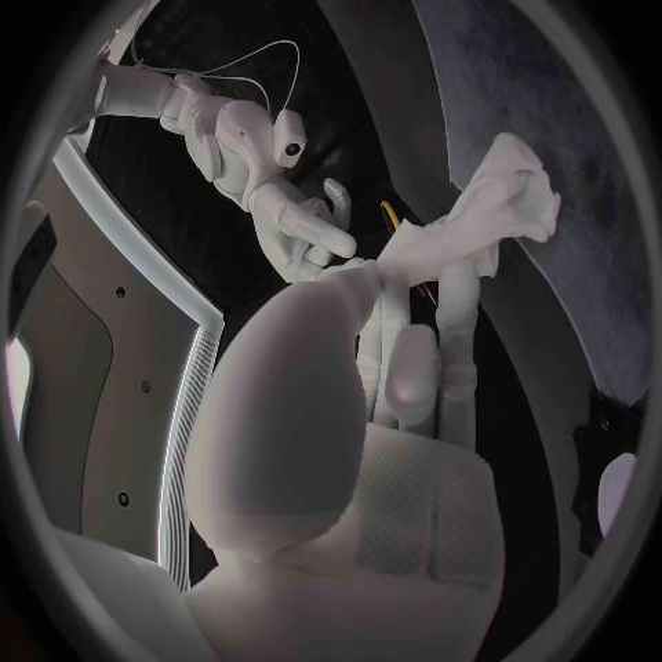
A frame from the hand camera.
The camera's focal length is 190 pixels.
1. whether the spot at pixel (440,189) is farther from the viewer than the spot at pixel (254,288)
Answer yes or no.
no
2. How far does the camera sit from the spot at pixel (233,316)? A rough figure will do.
143 cm
3. Which has more distance from the camera: the spot at pixel (422,134) or the spot at pixel (177,458)?
the spot at pixel (177,458)
4. Work out how far the spot at pixel (188,210) is from the camera's viewpoint. A rough figure will do.
88 cm
5. Distance between the spot at pixel (233,316) and the spot at pixel (188,210) please
A rough figure will do.
76 cm
6. is the spot at pixel (166,308) closer than 66 cm to the camera
Answer yes or no.
no
7. Estimate the real-world distance between the spot at pixel (254,288) and the spot at pixel (166,308). A rough figure will do.
71 cm
